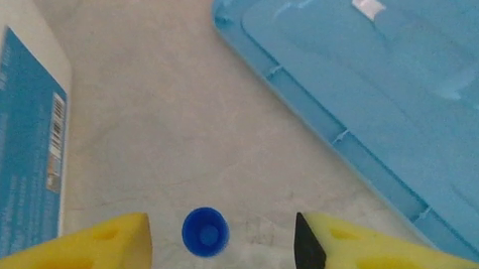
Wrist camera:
Suppose a radar at the camera lens pinged once. Would the echo off the blue lid arrive before the echo off the blue cap seen at (204, 230)?
Answer:
no
To approach the blue lid from the side away from the blue cap seen at (204, 230), do I come in from the left or right, in the camera view?
Answer:
right
After trading the spots of the blue lid and the blue cap seen at (204, 230), which way would the blue lid have moved in the picture, left or right?
Answer:
left
